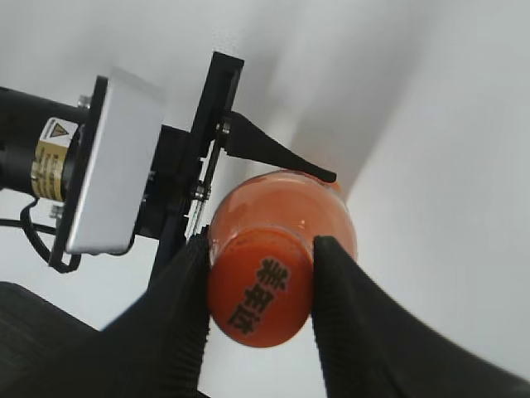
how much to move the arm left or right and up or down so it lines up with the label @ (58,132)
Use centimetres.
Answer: left 10.4 cm and up 0.9 cm
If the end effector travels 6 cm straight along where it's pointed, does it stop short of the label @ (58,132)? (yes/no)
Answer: yes
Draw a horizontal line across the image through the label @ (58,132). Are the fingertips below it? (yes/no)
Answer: yes
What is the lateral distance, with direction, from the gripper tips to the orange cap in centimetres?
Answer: left 0.1 cm
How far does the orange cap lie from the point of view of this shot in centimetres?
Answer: about 10.4 cm
